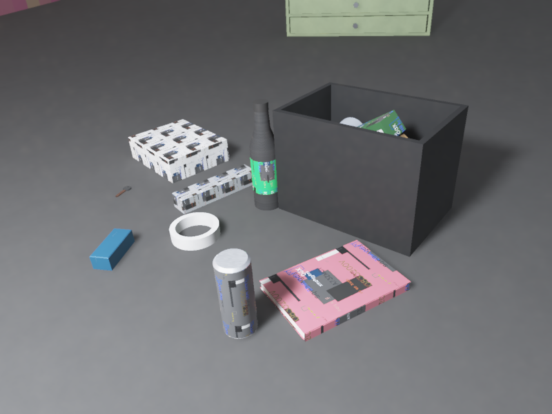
**Question:** In this picture, how far from the camera is the can at (x=236, y=292)?
**Answer:** 64.4 cm

**Question:** In this picture, how far from the camera is the box at (x=179, y=150)?
**Answer:** 114.6 cm

**Question:** In this picture, how far from the camera is the surface at (x=401, y=244)?
**Answer:** 83.6 cm

**Question:** In this picture, how far from the camera is the surface at (x=255, y=155)?
**Answer:** 93.4 cm

**Question:** In this picture, how far from the camera is the book at (x=332, y=288)?
**Answer:** 75.4 cm

**Question:** In this picture, how far from the camera is the surface at (x=522, y=212)?
**Answer:** 93.5 cm

**Question:** Ranking the surface at (x=341, y=230) and the surface at (x=172, y=54) by distance from the camera, which comes out farther?
**Answer:** The surface at (x=172, y=54)

